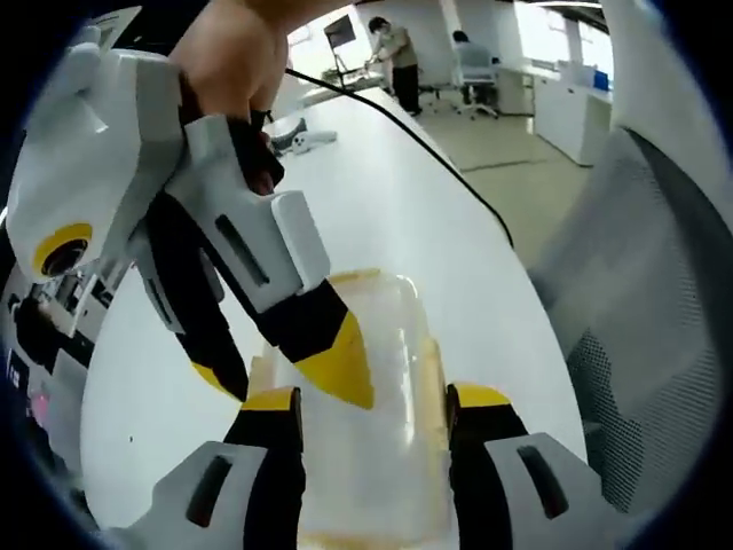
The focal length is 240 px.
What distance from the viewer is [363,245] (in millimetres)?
294

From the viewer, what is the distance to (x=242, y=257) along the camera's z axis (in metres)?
0.069

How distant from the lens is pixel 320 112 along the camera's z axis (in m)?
1.007

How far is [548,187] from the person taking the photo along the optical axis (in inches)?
56.86

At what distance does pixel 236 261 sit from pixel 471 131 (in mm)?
3024

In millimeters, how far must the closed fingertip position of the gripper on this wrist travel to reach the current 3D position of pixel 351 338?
43

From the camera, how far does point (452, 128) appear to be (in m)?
2.418

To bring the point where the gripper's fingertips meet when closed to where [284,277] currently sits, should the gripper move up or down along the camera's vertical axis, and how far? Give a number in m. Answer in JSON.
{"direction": "up", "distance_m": 0.050}

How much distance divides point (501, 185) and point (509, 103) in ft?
6.472

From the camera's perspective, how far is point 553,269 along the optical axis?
7.47 inches

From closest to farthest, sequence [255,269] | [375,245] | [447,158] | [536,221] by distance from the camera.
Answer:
[255,269]
[375,245]
[447,158]
[536,221]

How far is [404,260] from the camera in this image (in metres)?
0.263

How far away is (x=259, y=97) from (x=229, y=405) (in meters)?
0.270

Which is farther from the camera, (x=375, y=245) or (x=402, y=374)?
(x=375, y=245)

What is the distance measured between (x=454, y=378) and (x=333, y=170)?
43.8 cm

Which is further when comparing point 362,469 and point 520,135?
point 520,135

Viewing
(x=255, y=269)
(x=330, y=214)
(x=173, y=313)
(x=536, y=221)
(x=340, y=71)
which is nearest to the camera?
(x=255, y=269)

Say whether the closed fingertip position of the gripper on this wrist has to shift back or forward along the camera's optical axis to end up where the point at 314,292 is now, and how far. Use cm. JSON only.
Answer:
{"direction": "back", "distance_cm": 4.3}

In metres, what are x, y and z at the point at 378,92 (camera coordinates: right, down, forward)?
(0.033, -0.967, 1.019)

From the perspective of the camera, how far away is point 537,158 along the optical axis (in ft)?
5.567

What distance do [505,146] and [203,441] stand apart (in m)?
2.769

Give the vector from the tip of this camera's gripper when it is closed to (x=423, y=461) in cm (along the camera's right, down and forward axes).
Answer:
(4.0, 8.5, 1.2)

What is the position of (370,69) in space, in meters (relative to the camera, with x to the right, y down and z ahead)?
(-0.024, -2.914, 2.522)

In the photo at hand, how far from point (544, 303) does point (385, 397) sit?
0.185 meters

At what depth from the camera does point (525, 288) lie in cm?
20.3

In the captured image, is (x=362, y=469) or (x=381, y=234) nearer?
(x=362, y=469)

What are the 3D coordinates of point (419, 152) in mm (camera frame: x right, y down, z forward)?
(92, -237, 423)
